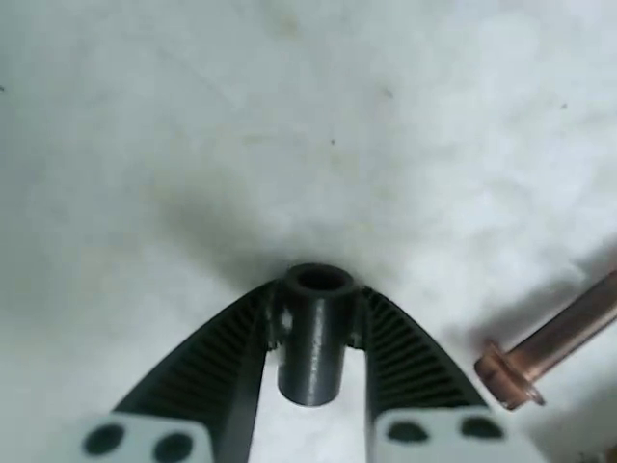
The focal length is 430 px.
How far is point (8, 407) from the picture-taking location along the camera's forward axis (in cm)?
13.1

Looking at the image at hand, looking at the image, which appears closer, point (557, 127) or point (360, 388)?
point (557, 127)

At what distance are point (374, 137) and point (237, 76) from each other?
3.2 cm

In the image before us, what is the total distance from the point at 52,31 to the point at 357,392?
11.7cm

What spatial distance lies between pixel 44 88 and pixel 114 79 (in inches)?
0.63

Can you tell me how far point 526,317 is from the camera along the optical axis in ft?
0.373

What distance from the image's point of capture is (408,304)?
0.373 feet

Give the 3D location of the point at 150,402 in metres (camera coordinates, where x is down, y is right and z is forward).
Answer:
(0.033, -0.032, 0.084)

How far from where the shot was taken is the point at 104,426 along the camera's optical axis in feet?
0.246

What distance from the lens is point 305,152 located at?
99mm

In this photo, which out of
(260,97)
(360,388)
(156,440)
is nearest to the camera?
(156,440)

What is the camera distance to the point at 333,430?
13.1 cm

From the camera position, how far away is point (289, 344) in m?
0.111

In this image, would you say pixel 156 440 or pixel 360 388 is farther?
pixel 360 388

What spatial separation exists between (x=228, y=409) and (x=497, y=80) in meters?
0.086

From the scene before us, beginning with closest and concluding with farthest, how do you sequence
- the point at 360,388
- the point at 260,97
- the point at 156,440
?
the point at 156,440 < the point at 260,97 < the point at 360,388

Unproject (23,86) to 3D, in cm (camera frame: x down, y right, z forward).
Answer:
(-3.2, -6.5, 9.5)

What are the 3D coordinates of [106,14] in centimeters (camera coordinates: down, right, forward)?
(-4.4, -4.3, 8.9)

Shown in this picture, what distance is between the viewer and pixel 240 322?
4.15 inches

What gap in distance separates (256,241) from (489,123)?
0.060 meters

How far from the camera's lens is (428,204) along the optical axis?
0.103 metres

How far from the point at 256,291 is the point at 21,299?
64 mm
